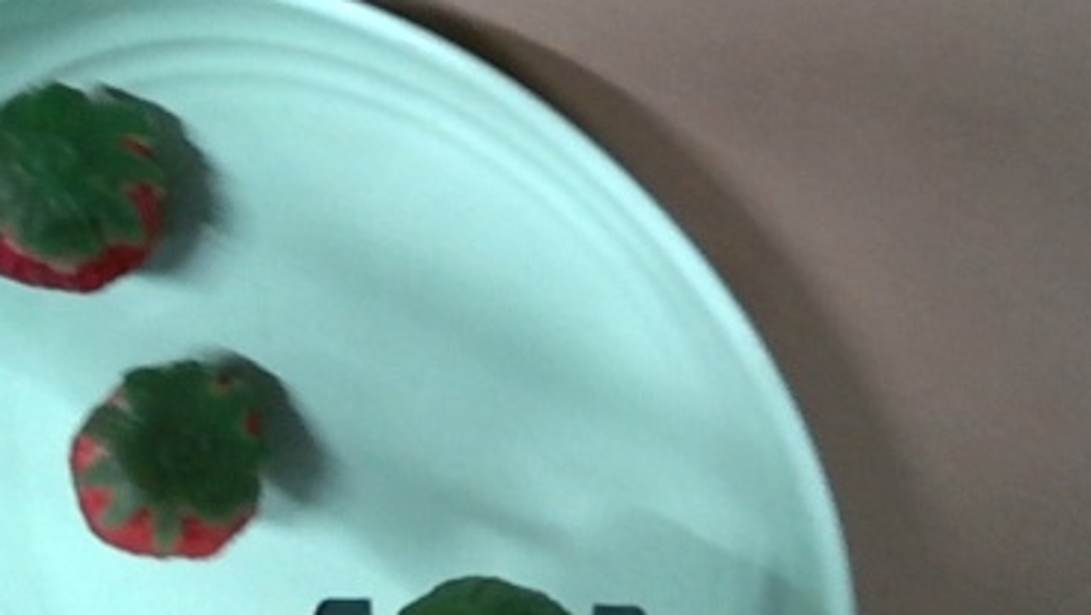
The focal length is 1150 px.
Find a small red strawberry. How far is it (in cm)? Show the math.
Location: (57, 178)
Endpoints: (42, 284), (67, 88)
Size in the image = √((67 − 42)² + (284 − 88)²) = 198 px
Real size ≈ 3.0 cm
Depth = focal length × real size ÷ size in the image = 1150 × 3.0 ÷ 198 = 17.4 cm
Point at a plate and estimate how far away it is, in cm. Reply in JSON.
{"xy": [536, 400], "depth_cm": 18.4}
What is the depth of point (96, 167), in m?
0.17
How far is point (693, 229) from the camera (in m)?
0.17
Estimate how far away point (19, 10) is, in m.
0.16
